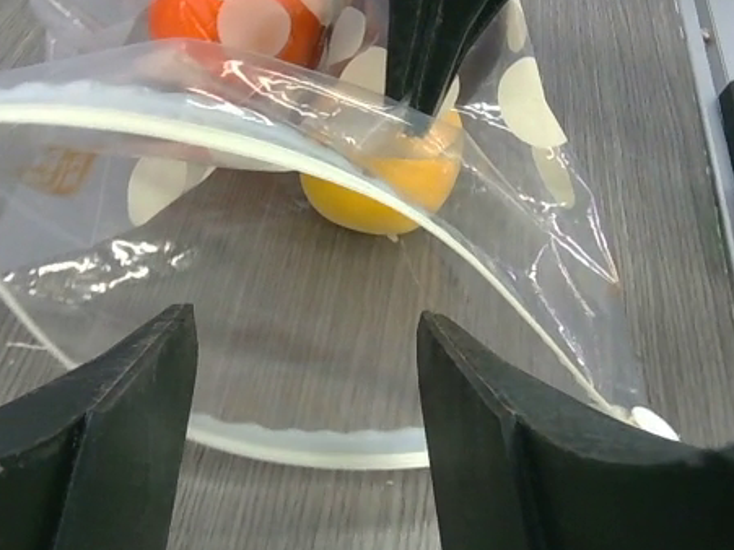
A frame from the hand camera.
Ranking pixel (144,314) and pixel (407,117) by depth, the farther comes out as pixel (144,314).
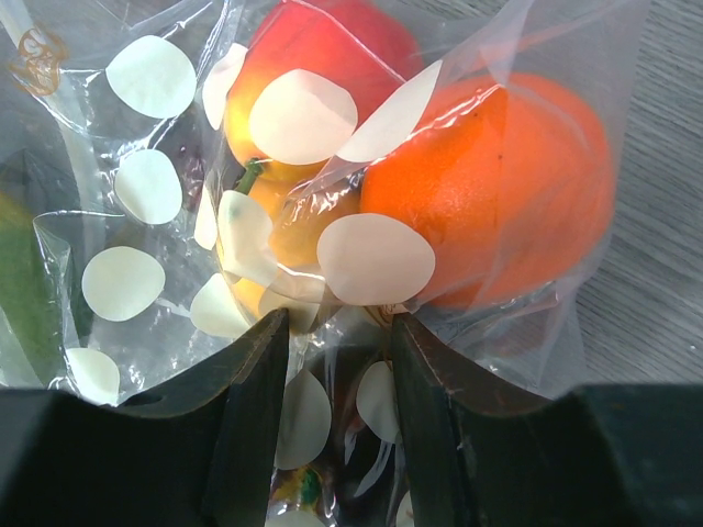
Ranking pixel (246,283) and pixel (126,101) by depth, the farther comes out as pixel (126,101).
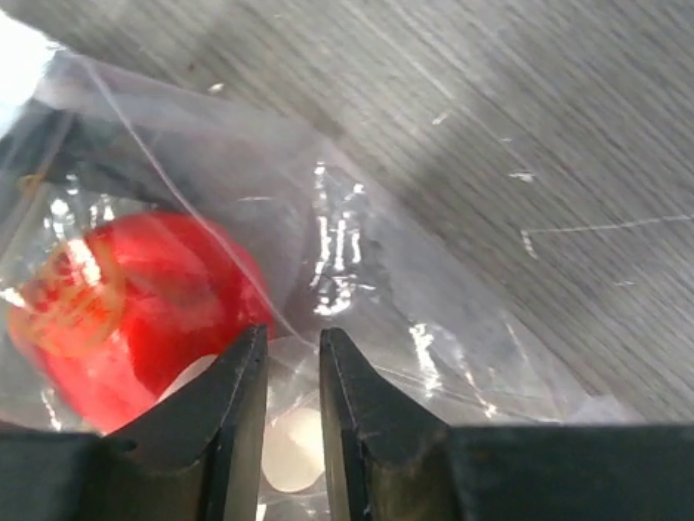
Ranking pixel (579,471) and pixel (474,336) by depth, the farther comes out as pixel (474,336).
